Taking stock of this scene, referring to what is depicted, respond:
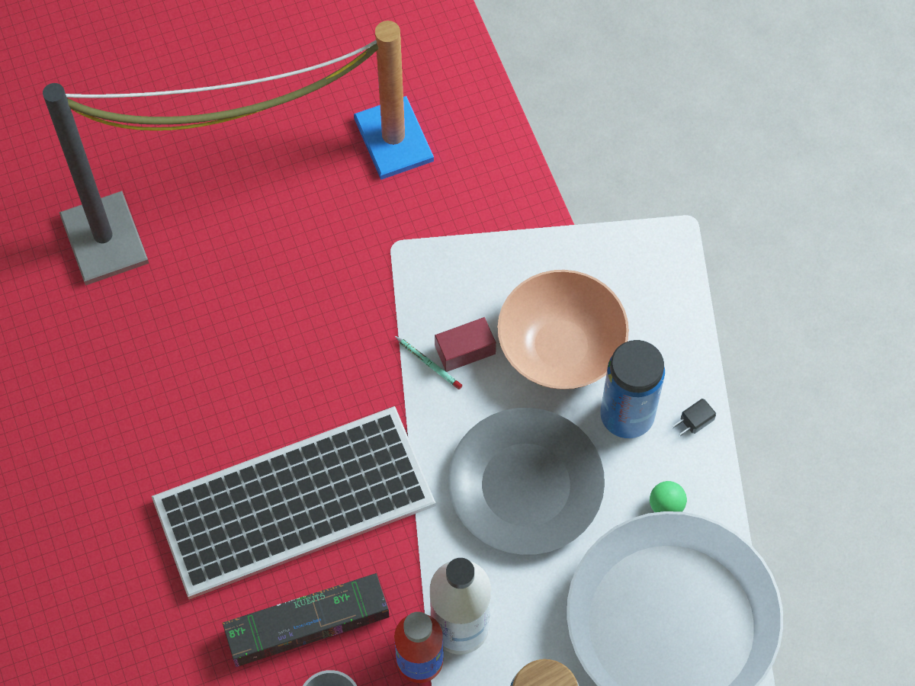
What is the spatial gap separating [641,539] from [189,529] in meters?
0.517

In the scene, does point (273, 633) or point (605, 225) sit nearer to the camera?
point (273, 633)

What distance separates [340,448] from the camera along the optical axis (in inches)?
93.31

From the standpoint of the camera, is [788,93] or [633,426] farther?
[788,93]

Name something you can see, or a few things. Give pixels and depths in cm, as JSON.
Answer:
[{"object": "bottle", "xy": [461, 604], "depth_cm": 214.2}, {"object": "block", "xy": [465, 344], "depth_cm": 240.1}]

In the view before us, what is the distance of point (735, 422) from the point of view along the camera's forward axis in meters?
3.306

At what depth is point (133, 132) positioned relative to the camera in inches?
100.88

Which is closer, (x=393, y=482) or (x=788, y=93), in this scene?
(x=393, y=482)

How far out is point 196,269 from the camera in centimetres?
248.3

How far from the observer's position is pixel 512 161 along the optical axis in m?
2.545

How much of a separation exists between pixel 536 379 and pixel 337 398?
23.7 centimetres

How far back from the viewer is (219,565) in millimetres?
2312

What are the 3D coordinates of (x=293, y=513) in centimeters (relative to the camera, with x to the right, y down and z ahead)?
(-18.7, 19.5, 233.5)

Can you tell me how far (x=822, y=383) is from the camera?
131.27 inches

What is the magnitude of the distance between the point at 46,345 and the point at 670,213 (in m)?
1.351

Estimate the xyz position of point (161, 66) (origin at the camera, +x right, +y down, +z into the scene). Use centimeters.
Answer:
(-37.8, -35.3, 260.2)

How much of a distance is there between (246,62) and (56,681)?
2.715 ft

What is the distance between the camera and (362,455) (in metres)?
2.366
